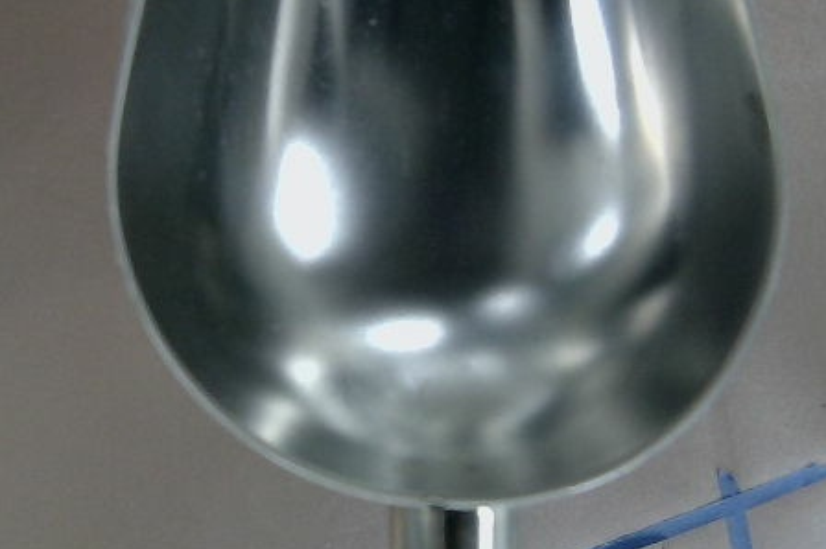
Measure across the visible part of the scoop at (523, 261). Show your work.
True size ≈ 12.5 cm
Endpoints: (128, 261), (769, 261)
Size in pixels = 769 − 128 = 641 px
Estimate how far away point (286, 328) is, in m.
0.143
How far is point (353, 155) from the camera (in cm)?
14.9
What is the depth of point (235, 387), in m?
0.138
